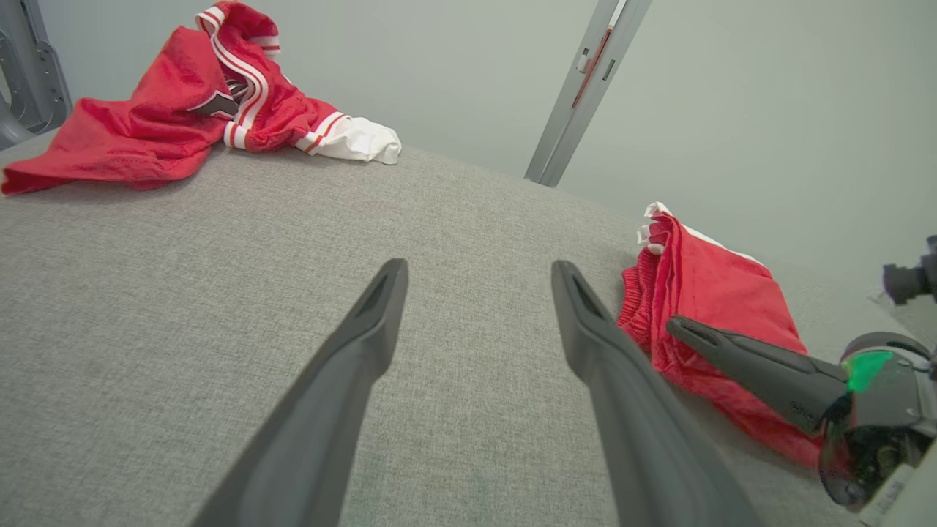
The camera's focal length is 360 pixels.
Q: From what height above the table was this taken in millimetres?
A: ~181 mm
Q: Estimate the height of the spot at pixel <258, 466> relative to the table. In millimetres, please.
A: ~114 mm
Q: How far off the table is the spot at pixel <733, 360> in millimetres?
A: ~60 mm
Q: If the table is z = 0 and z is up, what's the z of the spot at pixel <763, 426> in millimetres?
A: ~19 mm
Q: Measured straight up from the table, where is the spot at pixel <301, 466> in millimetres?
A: ~113 mm
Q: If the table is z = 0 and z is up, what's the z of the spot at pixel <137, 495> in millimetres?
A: ~0 mm
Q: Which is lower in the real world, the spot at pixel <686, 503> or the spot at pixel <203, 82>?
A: the spot at pixel <203, 82>
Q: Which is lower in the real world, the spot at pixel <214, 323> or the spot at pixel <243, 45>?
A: the spot at pixel <214, 323>
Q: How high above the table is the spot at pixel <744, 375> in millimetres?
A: ~58 mm
